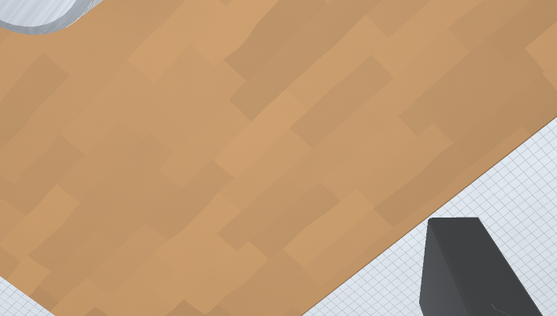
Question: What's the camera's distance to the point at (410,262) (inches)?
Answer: Approximately 46.3 inches

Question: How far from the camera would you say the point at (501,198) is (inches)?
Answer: Approximately 44.0 inches

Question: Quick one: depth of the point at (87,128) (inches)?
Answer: Approximately 15.5 inches

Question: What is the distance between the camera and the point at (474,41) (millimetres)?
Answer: Approximately 366 millimetres

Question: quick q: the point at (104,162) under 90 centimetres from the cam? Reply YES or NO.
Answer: YES

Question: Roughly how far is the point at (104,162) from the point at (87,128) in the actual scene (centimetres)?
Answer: Approximately 2.4 centimetres

